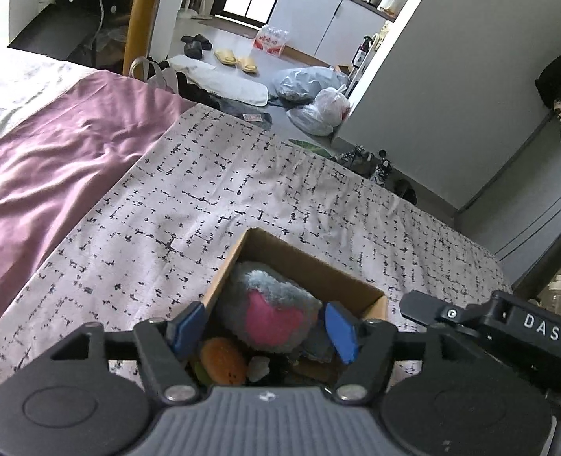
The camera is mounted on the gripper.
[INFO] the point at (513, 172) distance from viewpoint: 1.20 meters
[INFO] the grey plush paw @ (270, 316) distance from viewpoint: 0.23 meters
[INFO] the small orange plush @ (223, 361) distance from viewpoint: 0.22 meters
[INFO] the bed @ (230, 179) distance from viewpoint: 0.44 meters
